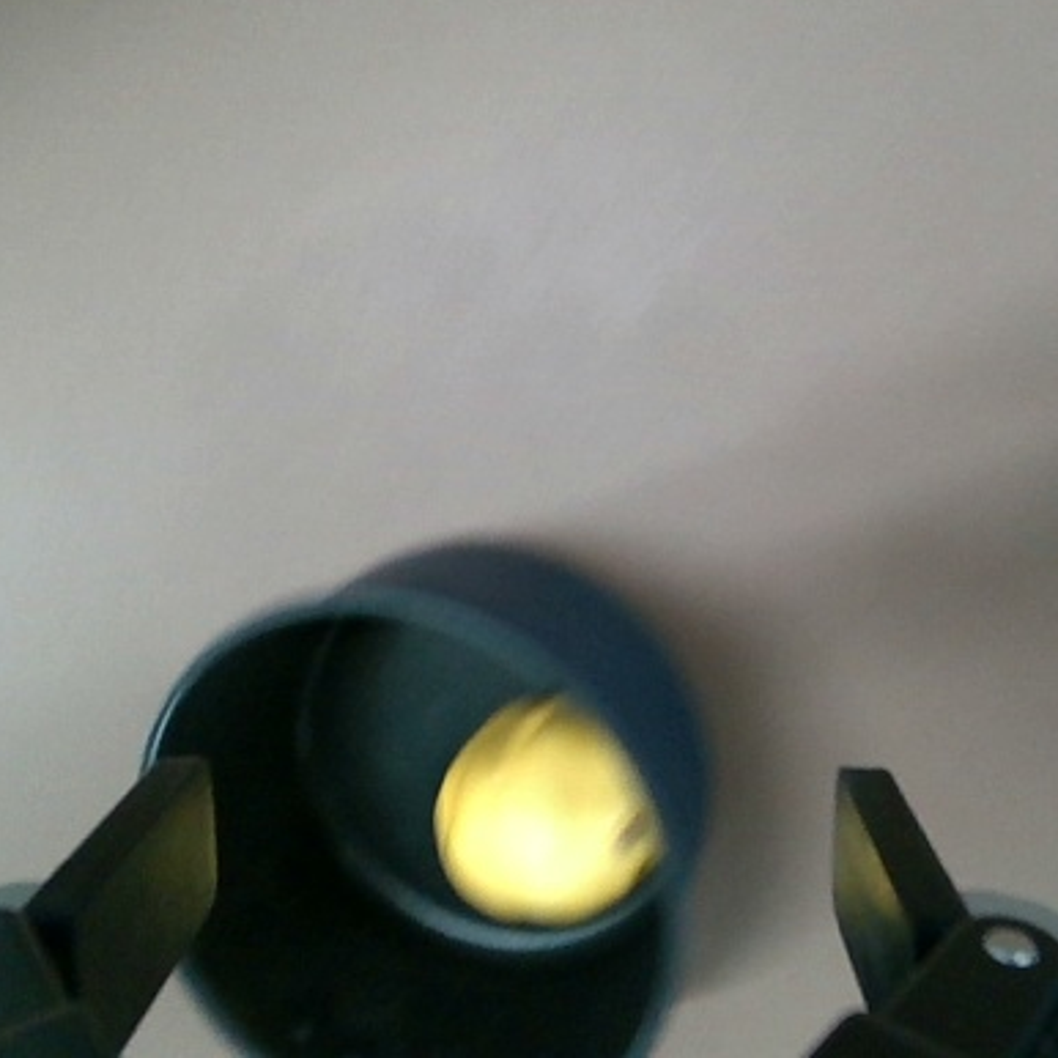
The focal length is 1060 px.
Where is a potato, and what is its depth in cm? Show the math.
Location: (546, 807)
Edge pixels: (490, 719), (589, 917)
Apparent size = sqrt((589 - 490)^2 + (917 - 719)^2) = 221 px
Actual size: about 6.6 cm
Distance from the camera = focal length * actual size / apparent size = 1060 * 6.6 / 221 = 31.7 cm
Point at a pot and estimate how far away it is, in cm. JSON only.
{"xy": [640, 703], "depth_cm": 31.7}
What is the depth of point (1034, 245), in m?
0.315
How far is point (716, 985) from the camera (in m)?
0.373
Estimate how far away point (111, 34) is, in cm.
39.2
